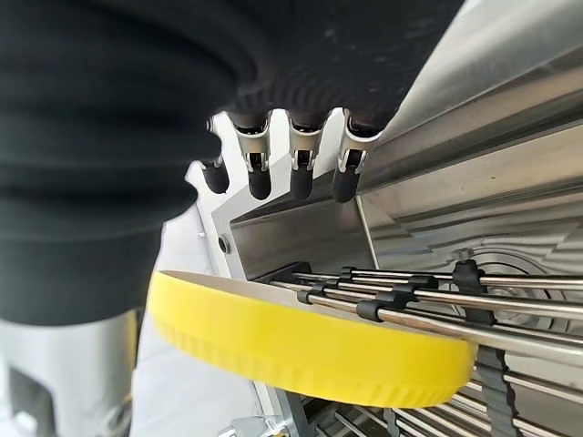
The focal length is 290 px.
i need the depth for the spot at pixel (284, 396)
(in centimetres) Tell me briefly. The camera sees the spot at pixel (284, 396) at a depth of 39.9 cm.
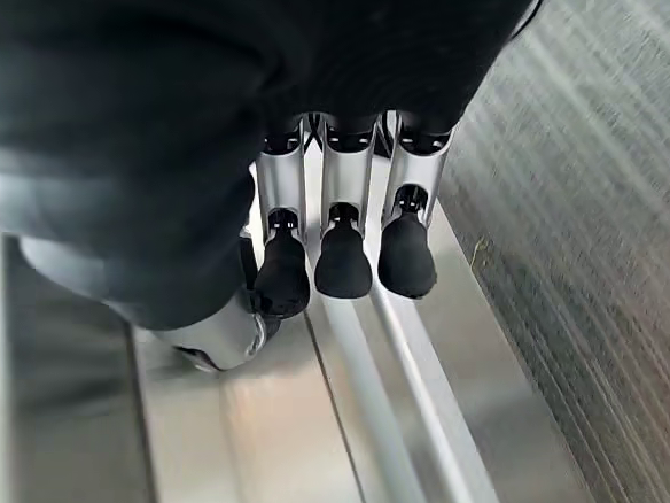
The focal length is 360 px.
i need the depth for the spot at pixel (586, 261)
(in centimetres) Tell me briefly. The camera sees the spot at pixel (586, 261) at a depth of 54.0 cm.
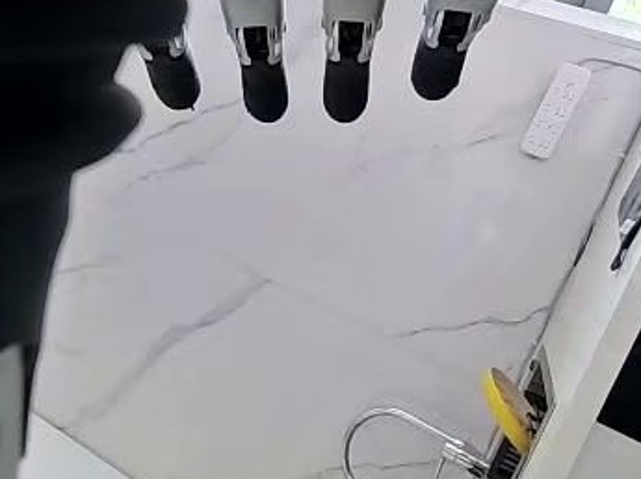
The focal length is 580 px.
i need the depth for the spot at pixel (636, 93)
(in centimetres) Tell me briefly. The camera sees the spot at pixel (636, 93) at a depth of 127.9 cm.
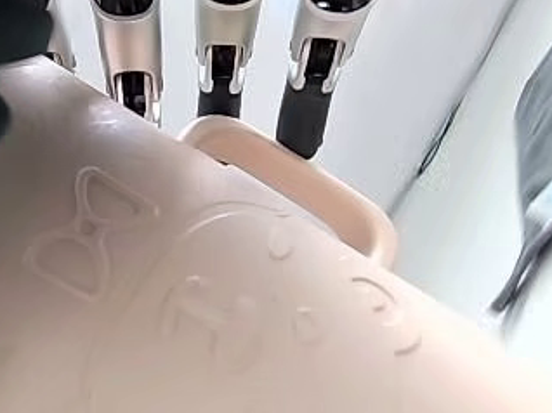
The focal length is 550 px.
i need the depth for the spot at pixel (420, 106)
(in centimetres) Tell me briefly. The camera sees the spot at pixel (420, 106) at a depth of 80.4 cm.
